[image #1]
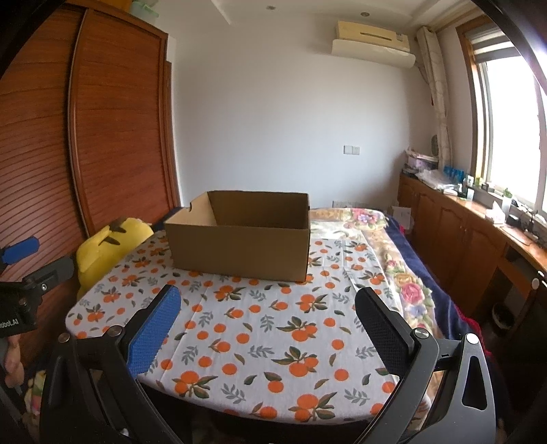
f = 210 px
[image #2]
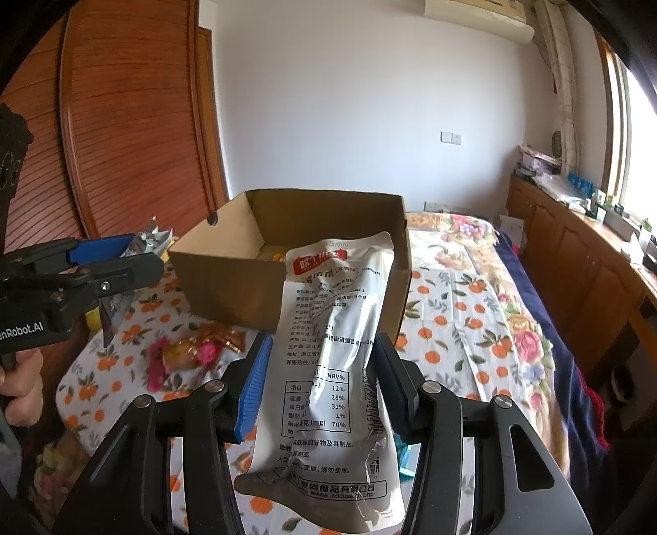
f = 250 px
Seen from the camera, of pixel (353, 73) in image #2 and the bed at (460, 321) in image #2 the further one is pixel (353, 73) in image #2.
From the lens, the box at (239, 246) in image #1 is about 40 centimetres away.
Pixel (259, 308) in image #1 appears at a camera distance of 36 centimetres.
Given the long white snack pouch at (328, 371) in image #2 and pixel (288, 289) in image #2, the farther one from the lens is pixel (288, 289) in image #2.
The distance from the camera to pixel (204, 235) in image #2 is 36 centimetres.
